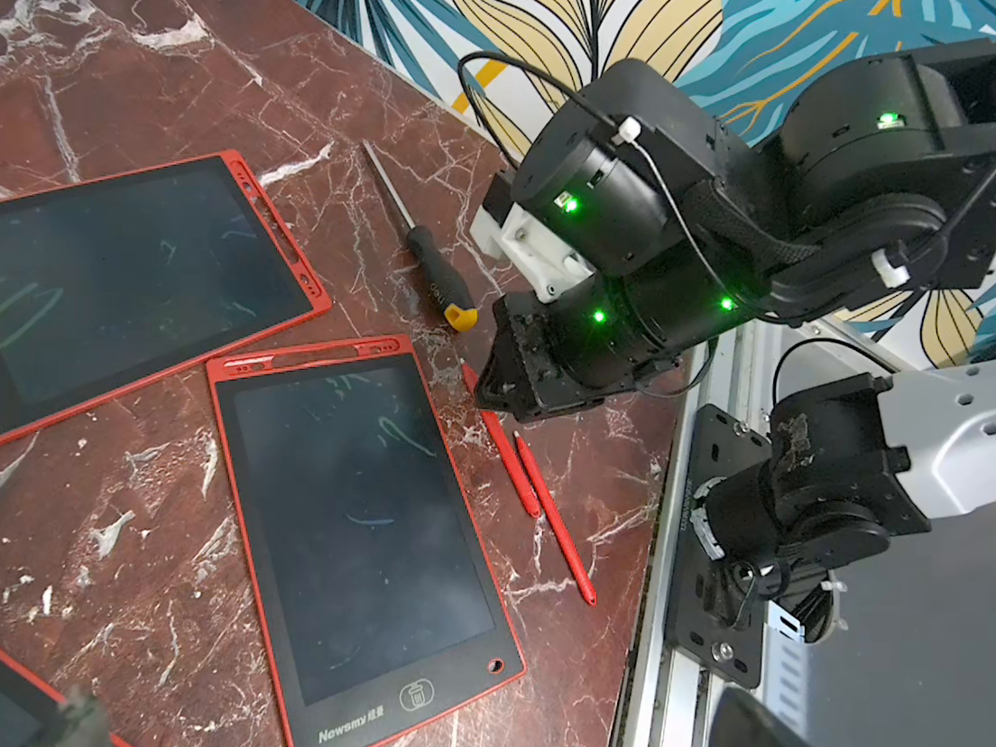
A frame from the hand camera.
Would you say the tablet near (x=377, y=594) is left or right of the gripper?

Left

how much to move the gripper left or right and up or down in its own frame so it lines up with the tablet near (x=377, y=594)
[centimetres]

1.8 cm left, then 18.0 cm down

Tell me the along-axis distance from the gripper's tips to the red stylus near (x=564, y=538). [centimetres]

Approx. 25.8 cm

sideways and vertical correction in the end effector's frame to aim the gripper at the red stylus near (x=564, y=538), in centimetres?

10.6 cm right, then 19.3 cm down

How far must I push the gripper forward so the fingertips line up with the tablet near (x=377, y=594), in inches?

Approx. 7.8 in

